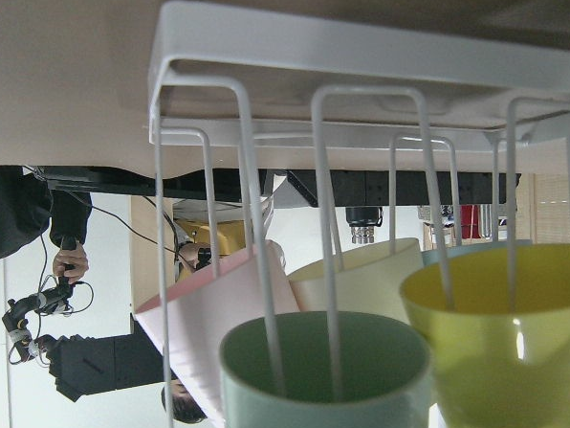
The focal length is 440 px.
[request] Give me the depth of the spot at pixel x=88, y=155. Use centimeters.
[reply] 37 cm
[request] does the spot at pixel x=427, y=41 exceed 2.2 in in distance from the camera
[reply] Yes
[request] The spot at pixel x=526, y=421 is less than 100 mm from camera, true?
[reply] No
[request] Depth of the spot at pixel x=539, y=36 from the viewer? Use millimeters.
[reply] 138 mm
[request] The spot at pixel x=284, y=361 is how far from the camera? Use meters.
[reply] 0.17 m
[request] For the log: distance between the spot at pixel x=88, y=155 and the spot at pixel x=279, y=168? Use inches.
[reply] 8 in
